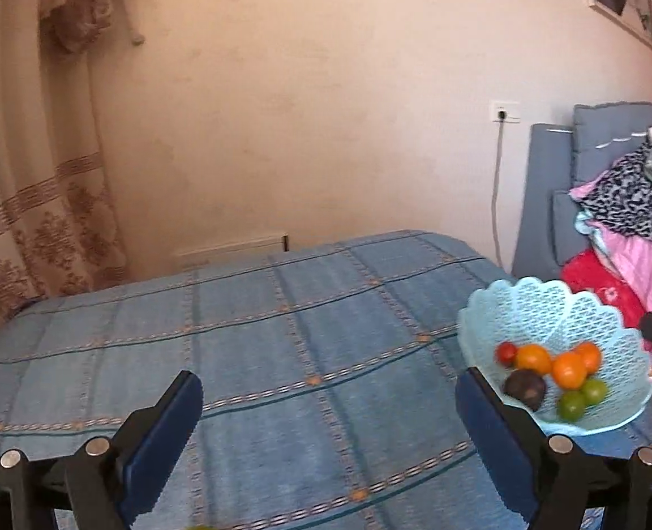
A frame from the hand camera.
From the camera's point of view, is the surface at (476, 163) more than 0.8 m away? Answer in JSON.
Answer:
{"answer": true}
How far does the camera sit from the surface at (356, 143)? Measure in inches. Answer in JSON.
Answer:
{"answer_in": 45.3}
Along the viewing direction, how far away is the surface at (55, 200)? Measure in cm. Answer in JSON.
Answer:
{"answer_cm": 59.7}
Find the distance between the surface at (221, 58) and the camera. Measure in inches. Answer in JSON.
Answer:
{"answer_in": 35.7}
